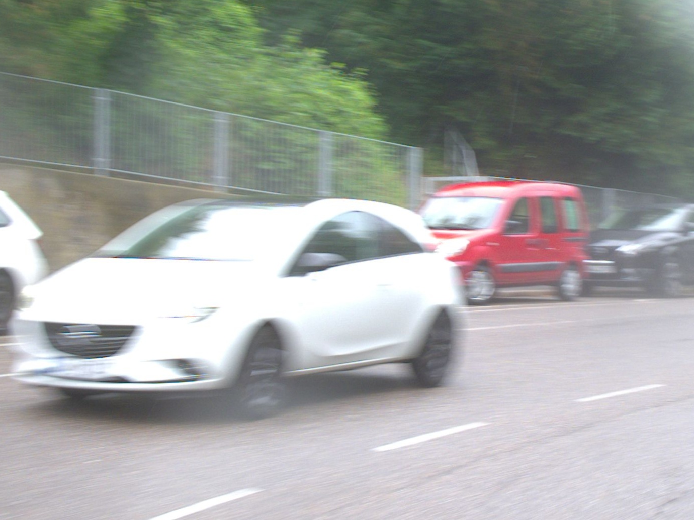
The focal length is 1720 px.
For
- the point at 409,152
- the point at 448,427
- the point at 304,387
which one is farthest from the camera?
the point at 409,152

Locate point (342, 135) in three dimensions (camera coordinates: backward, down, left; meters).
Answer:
(-27.24, -1.95, 0.07)

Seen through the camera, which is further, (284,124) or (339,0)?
(339,0)

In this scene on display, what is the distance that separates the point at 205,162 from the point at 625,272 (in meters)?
7.05

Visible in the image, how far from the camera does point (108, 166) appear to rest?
2462 cm

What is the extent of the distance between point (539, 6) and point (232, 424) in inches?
959

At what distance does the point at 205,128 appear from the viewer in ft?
88.7

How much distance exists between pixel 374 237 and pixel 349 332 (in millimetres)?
939

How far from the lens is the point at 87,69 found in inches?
964

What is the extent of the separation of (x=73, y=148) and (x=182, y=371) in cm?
1329

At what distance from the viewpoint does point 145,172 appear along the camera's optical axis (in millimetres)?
25265

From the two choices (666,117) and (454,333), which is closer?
(454,333)

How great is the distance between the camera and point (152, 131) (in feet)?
83.6

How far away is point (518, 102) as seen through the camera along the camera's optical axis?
3813cm

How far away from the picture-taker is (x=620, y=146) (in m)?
37.0

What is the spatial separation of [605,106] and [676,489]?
26692mm

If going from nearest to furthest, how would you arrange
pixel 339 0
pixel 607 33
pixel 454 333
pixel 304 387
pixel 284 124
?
1. pixel 304 387
2. pixel 454 333
3. pixel 284 124
4. pixel 607 33
5. pixel 339 0

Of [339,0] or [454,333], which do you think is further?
[339,0]

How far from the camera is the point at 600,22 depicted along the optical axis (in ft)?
110

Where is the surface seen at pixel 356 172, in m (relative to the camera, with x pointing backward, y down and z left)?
(-28.69, -1.45, -0.15)

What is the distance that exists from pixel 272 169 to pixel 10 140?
193 inches

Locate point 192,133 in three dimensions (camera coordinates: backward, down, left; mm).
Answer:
(-26000, -1885, 2317)

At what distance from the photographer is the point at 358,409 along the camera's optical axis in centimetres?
1204
